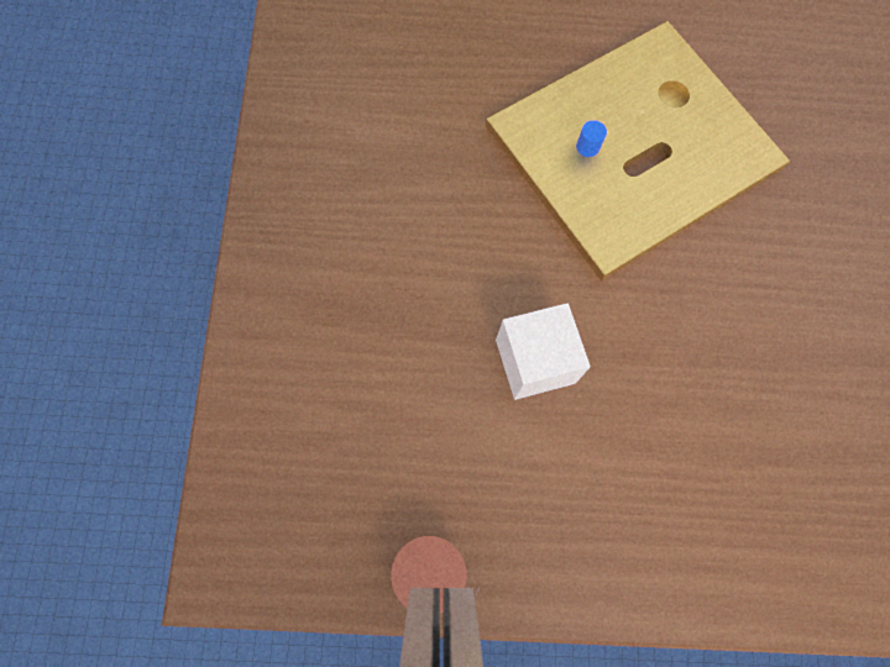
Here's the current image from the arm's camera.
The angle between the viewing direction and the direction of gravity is 18°.
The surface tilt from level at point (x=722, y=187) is 0°.
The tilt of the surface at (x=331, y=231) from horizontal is 0°.
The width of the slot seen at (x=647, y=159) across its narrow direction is 1.1 centimeters.
